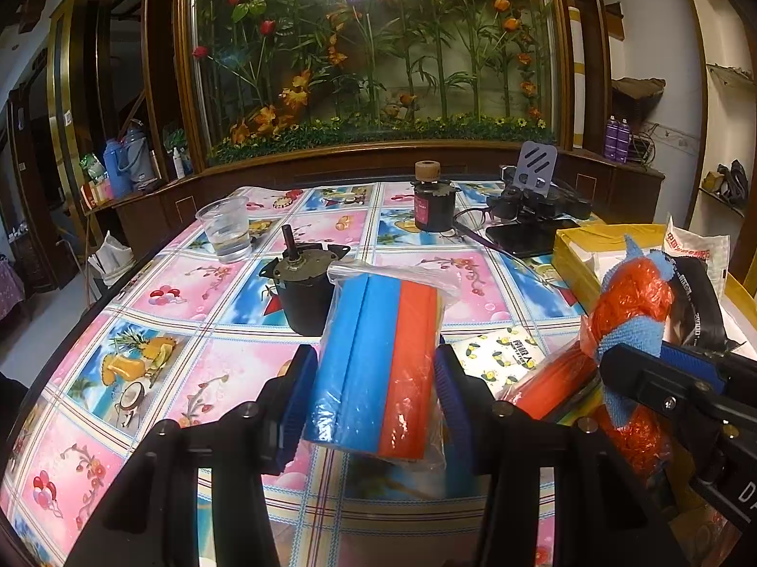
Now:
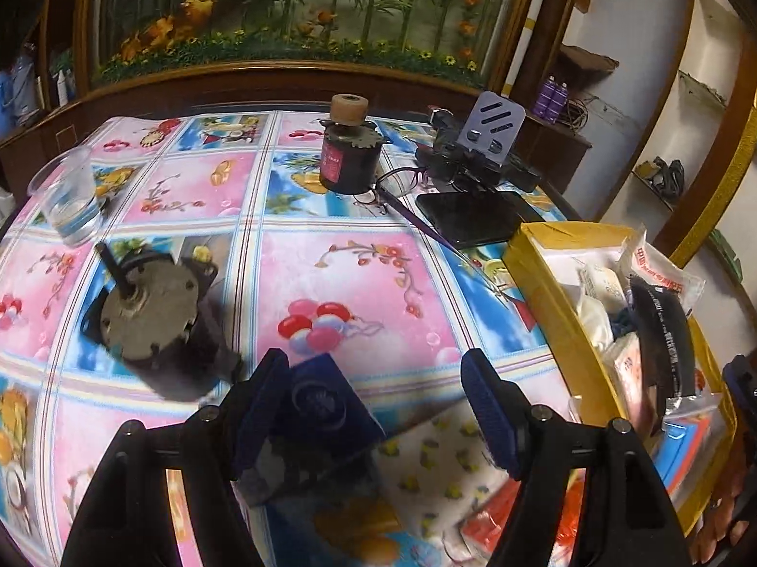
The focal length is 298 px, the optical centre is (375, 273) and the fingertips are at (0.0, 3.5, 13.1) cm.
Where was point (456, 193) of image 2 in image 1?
[517, 224]
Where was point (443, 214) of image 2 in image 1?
[503, 235]
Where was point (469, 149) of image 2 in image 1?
[522, 189]
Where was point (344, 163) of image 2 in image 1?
[430, 208]
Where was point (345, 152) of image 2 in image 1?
[429, 201]
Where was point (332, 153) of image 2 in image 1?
[420, 203]
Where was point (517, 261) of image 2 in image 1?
[563, 262]
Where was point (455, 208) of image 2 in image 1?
[514, 231]
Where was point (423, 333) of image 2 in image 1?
[483, 304]
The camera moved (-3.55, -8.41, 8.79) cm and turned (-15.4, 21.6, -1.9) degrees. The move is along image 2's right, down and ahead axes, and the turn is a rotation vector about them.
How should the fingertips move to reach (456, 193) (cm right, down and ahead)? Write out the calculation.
In image 1: (517, 224)
Lens distortion: too large to triangulate
Depth by eye ≈ 31.1 cm
Right of the camera ≈ 8.9 cm
Down from the camera ≈ -8.8 cm
From the fingertips = (right, down, depth) − fingertips = (8.9, -8.8, 31.1) − (0.0, 3.5, 13.1) = (8.9, -12.3, 18.0) cm
Between the fingers? no
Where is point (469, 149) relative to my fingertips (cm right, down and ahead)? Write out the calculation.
In image 1: (522, 189)
Lens distortion: too large to triangulate
Depth by eye ≈ 30.2 cm
Right of the camera ≈ 10.6 cm
Down from the camera ≈ -13.9 cm
From the fingertips = (right, down, depth) − fingertips = (10.6, -13.9, 30.2) − (0.0, 3.5, 13.1) = (10.6, -17.4, 17.1) cm
Between the fingers? no
